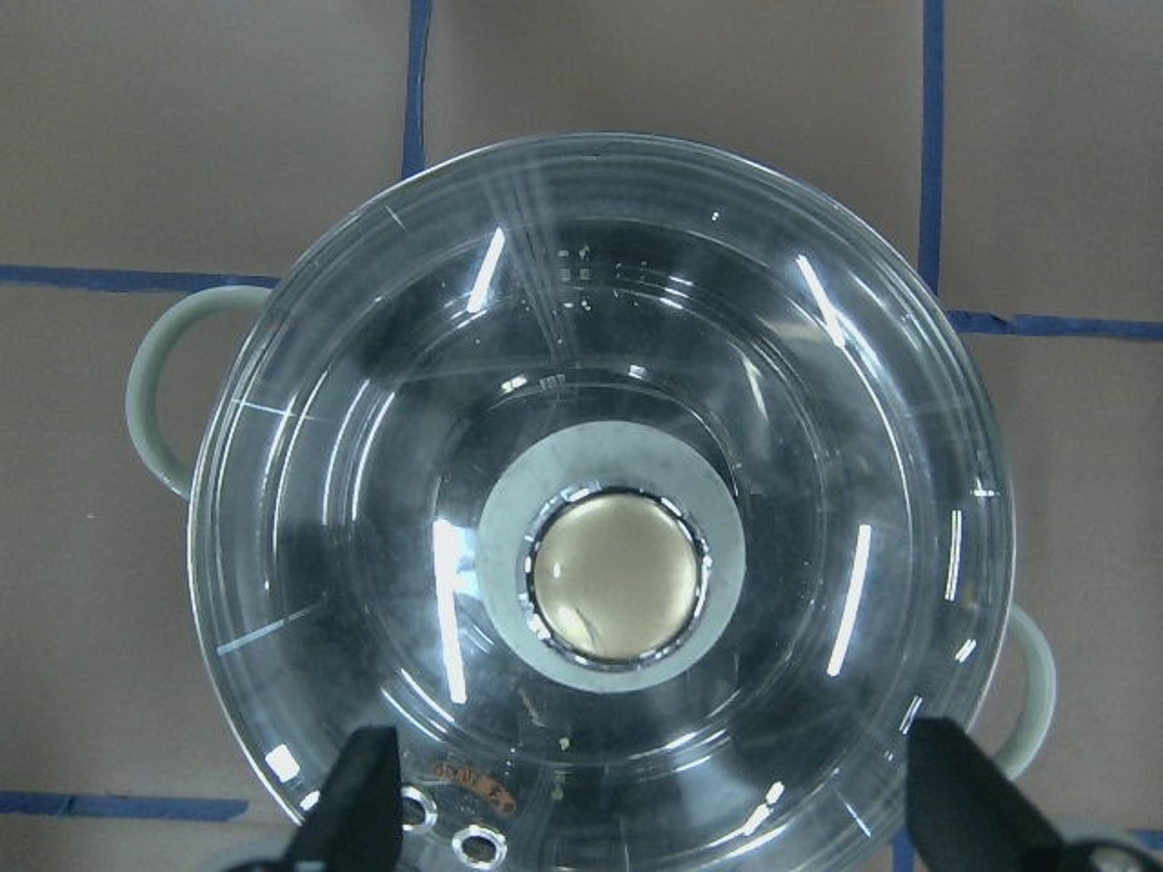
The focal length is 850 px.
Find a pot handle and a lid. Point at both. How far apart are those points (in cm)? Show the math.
Pot handle: pixel (1020, 749), depth ≈ 26.5 cm
Lid: pixel (604, 485), depth ≈ 19.2 cm
Difference across the image ≈ 15.9 cm
Depth difference = 26.5 - 19.2 = 7.3 cm
Straight-line distance = sqrt(difference across the image^2 + depth difference^2) = sqrt(15.9^2 + 7.3^2) = 17.5 cm
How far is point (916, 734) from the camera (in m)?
0.140
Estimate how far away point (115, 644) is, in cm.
37.8
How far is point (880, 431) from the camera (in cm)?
27.2
